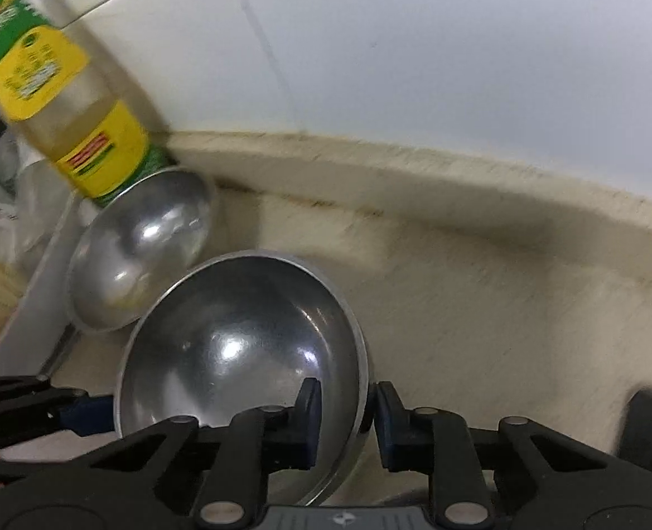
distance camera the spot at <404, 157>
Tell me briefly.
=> 8.1 in.
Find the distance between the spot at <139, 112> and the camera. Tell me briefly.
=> About 11.8 in from the camera.
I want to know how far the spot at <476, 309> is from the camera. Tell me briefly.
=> 7.6 in, roughly.
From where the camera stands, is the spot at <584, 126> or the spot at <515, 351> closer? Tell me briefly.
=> The spot at <584, 126>, by the look of it.
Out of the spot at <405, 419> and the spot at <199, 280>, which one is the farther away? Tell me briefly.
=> Looks like the spot at <199, 280>.
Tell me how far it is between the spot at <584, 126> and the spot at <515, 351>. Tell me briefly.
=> Around 4.2 in, point to point.
